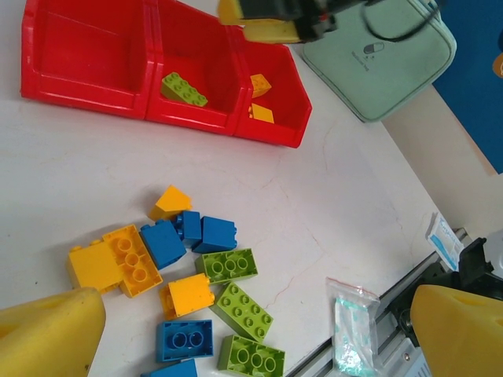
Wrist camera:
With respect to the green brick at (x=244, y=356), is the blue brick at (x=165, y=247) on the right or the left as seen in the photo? Left.
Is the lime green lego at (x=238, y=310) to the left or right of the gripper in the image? Left.
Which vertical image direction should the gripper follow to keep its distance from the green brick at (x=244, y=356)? Up.
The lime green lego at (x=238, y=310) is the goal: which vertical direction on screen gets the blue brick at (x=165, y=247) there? Down.
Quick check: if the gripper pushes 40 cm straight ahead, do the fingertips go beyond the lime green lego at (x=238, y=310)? Yes.
